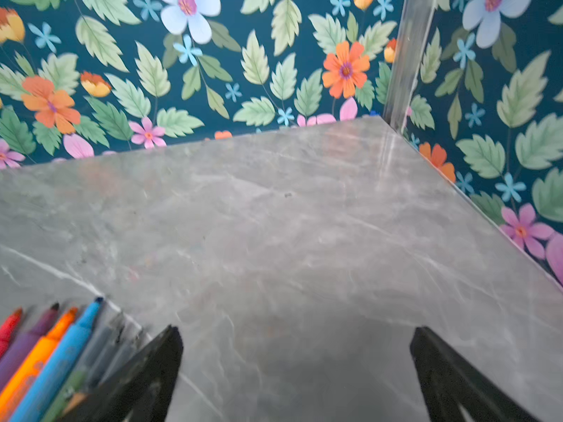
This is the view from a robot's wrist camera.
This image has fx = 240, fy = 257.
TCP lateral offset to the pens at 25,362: 19.3 centimetres left
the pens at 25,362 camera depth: 17.1 centimetres
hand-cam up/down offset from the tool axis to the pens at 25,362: 8.5 centimetres down
